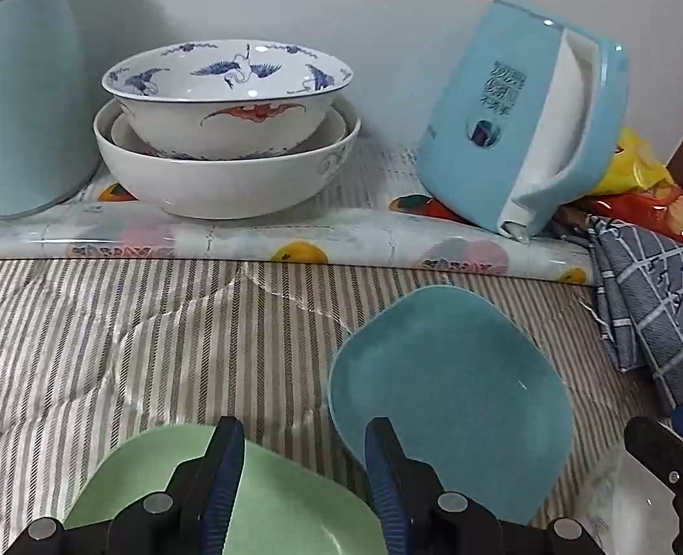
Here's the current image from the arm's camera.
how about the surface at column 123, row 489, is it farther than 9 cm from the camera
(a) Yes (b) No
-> a
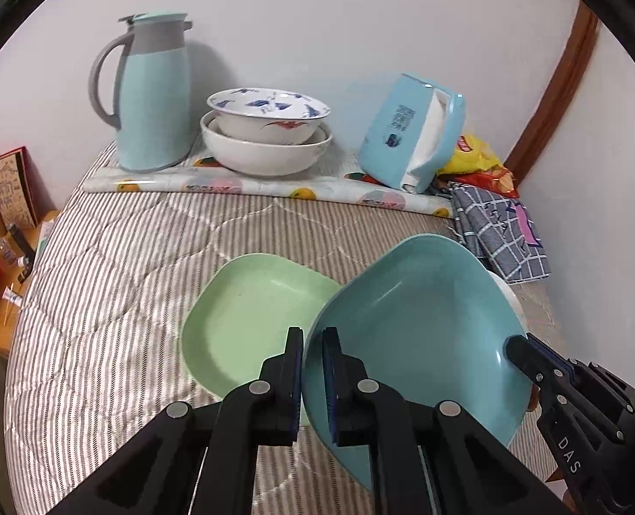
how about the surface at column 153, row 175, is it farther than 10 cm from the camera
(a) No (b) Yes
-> b
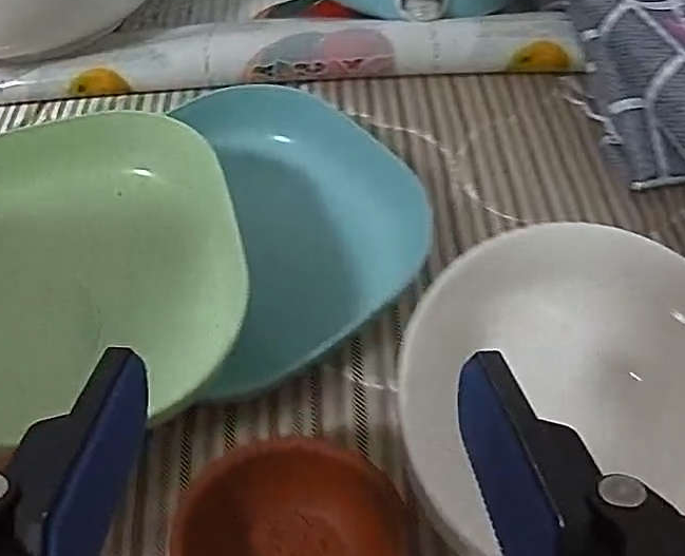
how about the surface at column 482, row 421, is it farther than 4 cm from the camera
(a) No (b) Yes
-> b
